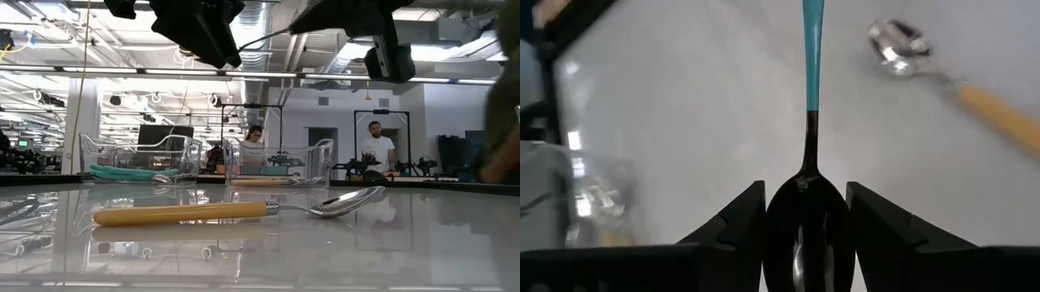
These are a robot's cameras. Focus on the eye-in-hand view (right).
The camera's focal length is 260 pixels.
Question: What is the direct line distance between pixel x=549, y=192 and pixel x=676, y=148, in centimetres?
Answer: Approximately 27.6 centimetres.

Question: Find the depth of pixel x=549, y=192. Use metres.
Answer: It's roughly 0.446 metres from the lens.

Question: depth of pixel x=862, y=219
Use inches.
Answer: Depth: 3.3 inches.

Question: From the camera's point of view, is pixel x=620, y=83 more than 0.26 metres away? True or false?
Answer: True.

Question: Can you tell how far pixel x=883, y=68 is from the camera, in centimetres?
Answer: Maybe 26.3 centimetres.

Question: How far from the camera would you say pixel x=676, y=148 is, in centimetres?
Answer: Depth: 36.5 centimetres.

